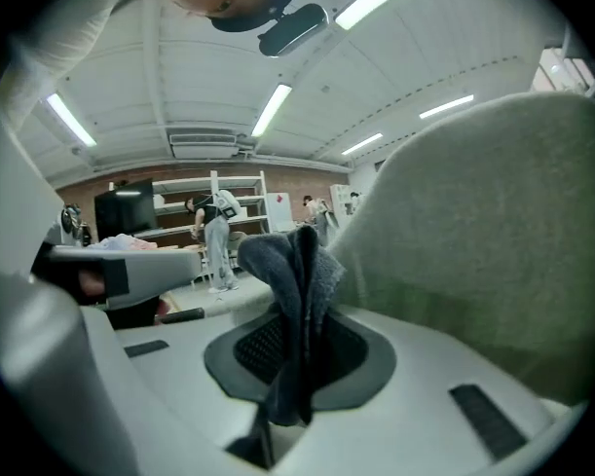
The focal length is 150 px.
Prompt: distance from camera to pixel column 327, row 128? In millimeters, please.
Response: 2937 mm

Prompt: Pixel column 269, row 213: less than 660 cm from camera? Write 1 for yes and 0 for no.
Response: 1

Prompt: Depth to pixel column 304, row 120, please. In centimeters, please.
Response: 255.5 cm

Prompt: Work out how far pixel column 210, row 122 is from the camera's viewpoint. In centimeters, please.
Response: 204.4 cm

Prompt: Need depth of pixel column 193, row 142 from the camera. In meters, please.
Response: 2.173 m

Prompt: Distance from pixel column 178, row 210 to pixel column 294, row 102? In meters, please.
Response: 2.965 m

